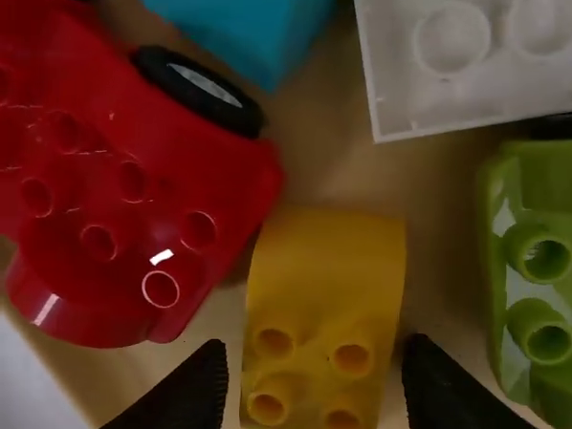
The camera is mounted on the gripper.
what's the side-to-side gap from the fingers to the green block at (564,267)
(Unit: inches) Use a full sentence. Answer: The left/right displacement of the green block at (564,267) relative to the tool tip is 1.7 in to the right.
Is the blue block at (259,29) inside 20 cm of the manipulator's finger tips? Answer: yes
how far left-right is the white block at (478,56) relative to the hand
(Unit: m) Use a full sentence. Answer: For the fingers to line up with the white block at (478,56), the hand should shift 0.025 m to the right.
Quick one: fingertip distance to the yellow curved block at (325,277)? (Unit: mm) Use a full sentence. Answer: The straight-line distance between the gripper tips and the yellow curved block at (325,277) is 31 mm.
